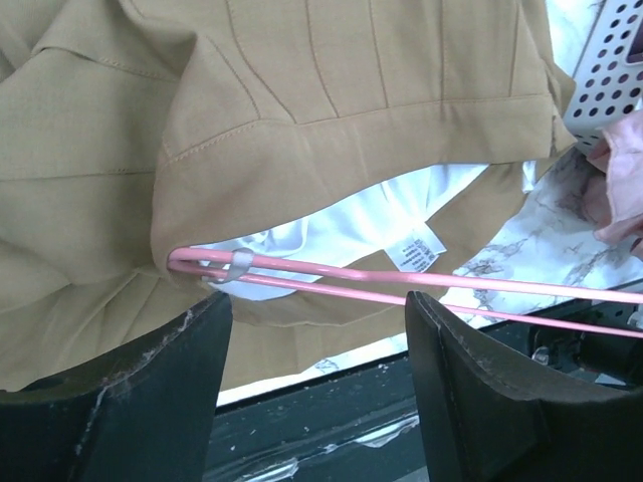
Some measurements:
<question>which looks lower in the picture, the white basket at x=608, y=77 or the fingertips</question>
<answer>the fingertips</answer>
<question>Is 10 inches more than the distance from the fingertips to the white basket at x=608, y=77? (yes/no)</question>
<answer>no</answer>
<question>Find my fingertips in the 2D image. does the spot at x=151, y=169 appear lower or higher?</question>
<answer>higher</answer>
